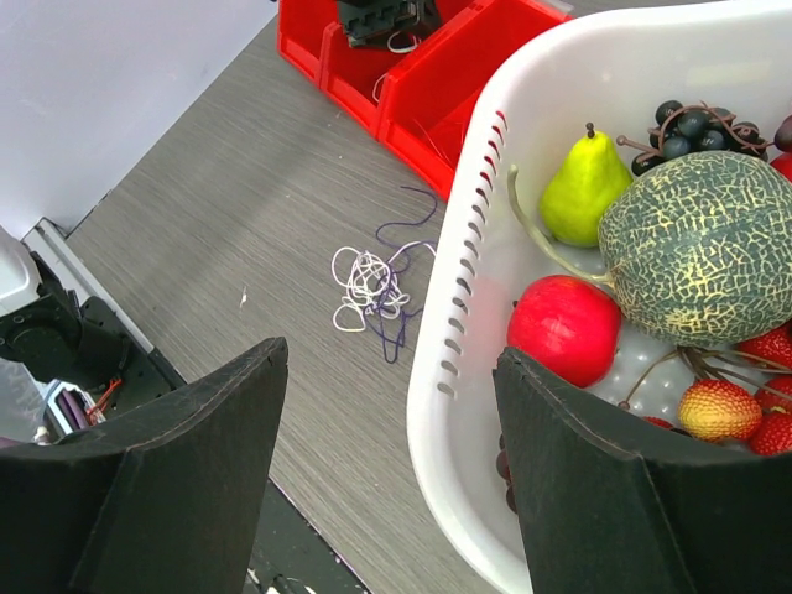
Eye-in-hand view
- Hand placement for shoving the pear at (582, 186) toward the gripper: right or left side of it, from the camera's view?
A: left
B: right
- B: right
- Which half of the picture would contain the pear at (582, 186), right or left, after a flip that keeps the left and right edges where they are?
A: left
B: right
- B: right
